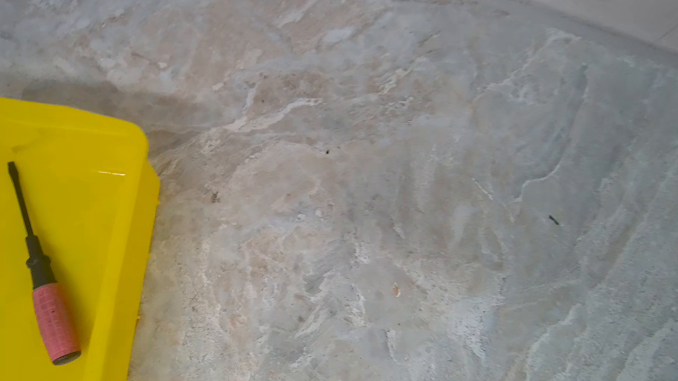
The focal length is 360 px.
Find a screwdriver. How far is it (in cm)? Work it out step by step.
Pixel: (54, 319)
Edge pixels: (8, 163), (67, 362)
Apparent span = sqrt((67 - 8)^2 + (362 - 163)^2) = 208 px
Real span: about 16.4 cm
Distance = focal length * real span / apparent span = 360 * 16.4 / 208 = 28.4 cm
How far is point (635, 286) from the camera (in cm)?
33.2
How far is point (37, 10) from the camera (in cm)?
33.3
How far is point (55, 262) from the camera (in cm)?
29.0
